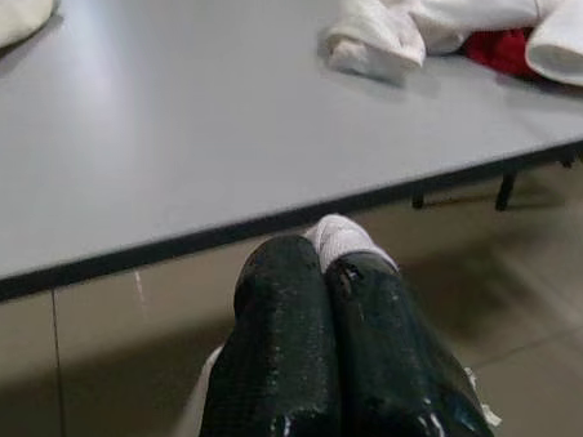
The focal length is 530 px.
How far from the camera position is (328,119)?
36.9 centimetres

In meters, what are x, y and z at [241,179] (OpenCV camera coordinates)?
(-0.029, -0.022, 0.306)

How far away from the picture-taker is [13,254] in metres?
0.24

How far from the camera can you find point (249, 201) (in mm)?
288

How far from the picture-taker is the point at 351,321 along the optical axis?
2.69 inches

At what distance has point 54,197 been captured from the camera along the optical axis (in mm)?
283

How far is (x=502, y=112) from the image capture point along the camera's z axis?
38.6 cm

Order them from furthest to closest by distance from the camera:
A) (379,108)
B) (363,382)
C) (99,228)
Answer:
(379,108), (99,228), (363,382)

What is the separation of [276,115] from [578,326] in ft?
3.23

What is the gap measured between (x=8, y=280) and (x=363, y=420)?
0.22 meters

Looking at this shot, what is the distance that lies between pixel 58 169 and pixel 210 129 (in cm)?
10.0

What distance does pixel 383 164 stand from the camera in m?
0.33

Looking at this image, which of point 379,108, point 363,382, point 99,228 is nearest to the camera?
point 363,382

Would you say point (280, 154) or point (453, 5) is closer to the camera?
point (280, 154)

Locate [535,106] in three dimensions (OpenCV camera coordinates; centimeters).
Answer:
(18.2, -8.3, 39.6)

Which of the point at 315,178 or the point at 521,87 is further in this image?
the point at 521,87

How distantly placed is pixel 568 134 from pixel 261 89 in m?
0.22

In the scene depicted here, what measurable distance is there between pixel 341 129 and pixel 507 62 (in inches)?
7.05

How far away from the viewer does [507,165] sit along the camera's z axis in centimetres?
33.7

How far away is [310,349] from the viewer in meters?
0.06

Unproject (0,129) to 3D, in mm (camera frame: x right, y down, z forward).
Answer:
(-189, -58, 337)

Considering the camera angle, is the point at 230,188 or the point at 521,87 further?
the point at 521,87

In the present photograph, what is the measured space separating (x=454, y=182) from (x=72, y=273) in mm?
224
